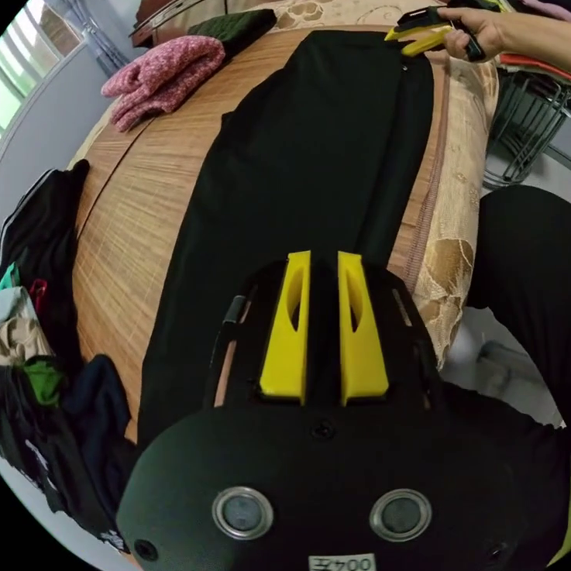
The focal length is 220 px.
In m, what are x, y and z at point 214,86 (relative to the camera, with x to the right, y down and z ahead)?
(-0.302, -0.711, 0.578)

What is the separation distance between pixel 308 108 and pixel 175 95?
0.616 meters

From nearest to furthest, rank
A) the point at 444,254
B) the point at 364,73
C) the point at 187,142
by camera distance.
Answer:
1. the point at 444,254
2. the point at 364,73
3. the point at 187,142

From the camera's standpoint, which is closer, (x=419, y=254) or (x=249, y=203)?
(x=419, y=254)

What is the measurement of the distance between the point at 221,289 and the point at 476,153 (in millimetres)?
533

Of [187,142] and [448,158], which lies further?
[187,142]

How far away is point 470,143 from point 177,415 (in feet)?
2.426

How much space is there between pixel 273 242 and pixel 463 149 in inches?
15.37

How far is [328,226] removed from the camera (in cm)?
30.5

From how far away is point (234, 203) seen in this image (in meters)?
0.365

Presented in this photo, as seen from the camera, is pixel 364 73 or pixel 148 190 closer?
pixel 364 73

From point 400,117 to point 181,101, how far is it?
32.33 inches

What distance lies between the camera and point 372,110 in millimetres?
315

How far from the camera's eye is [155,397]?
33.7 cm

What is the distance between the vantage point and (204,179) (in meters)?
0.408

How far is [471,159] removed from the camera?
0.257 meters

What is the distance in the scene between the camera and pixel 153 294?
42.7 centimetres

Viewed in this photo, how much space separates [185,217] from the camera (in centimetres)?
41.3

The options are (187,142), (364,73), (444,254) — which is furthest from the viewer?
(187,142)

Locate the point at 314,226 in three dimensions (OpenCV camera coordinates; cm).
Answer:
(4.1, -8.7, 31.2)

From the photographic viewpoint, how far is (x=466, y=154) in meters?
0.258

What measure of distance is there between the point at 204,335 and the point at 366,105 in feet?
1.703

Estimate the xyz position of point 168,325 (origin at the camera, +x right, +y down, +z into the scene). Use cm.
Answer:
(-20.6, 7.2, 35.9)
